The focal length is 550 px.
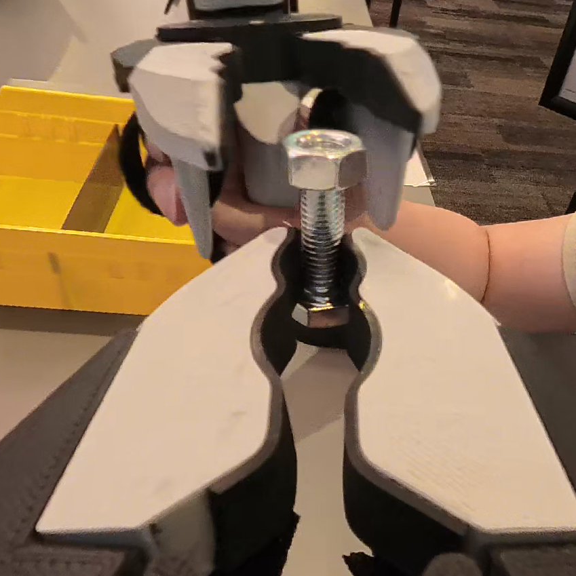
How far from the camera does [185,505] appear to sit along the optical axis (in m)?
0.068

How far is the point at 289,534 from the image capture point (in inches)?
14.77

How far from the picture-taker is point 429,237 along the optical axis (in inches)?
16.59

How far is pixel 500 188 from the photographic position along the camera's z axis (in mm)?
1951

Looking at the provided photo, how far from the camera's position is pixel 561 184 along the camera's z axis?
6.582 feet

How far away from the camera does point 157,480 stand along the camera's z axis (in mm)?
72

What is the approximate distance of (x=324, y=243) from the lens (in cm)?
12.1

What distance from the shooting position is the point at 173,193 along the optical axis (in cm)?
20.0

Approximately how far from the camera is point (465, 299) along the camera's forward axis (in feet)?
0.324
